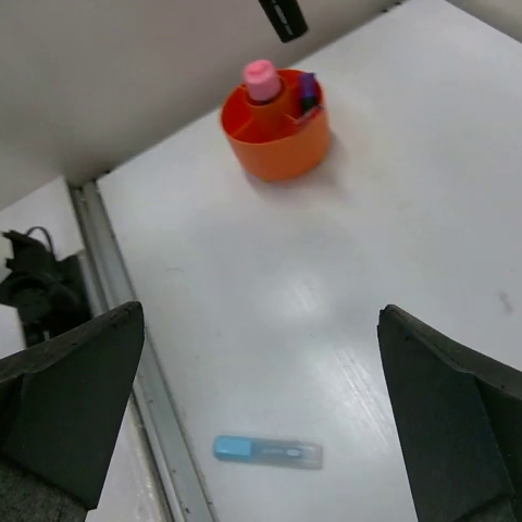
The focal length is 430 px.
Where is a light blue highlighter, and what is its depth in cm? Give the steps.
Pixel: (294, 454)
Edges: (213, 446), (321, 456)
Apparent span = sqrt((321 - 213)**2 + (456 - 446)**2) = 108 px
Physical span ~ 11.6 cm
Depth = focal length * physical span / apparent span = 430 * 11.6 / 108 = 46.2 cm
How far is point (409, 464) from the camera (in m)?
0.114
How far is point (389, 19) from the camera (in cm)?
76.6
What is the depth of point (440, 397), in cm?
9.3
